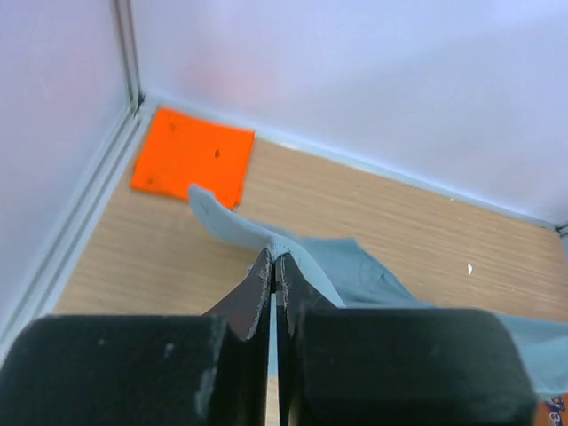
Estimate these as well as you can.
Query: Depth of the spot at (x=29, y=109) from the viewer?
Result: 482mm
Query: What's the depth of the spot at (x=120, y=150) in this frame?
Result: 734mm
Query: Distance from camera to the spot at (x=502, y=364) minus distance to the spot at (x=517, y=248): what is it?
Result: -855mm
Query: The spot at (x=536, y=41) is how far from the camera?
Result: 575mm
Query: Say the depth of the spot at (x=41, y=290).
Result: 572mm
